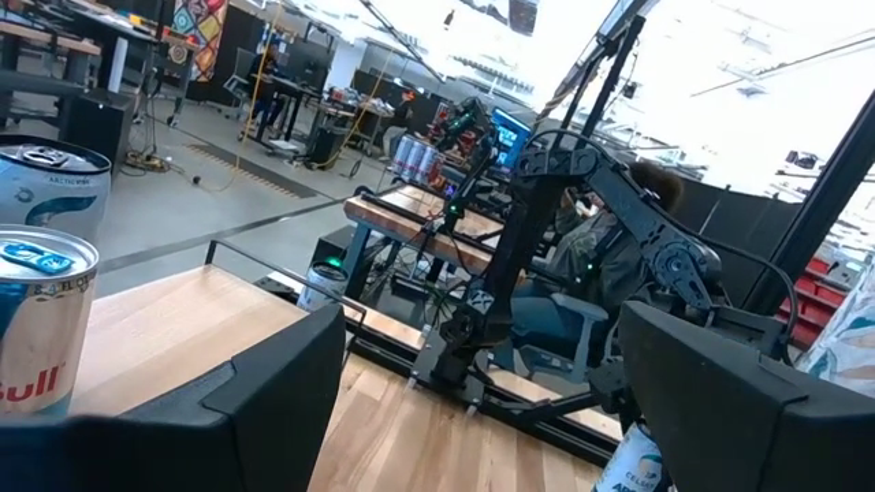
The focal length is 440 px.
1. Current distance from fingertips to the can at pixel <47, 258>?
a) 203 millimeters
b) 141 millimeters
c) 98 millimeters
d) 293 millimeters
a)
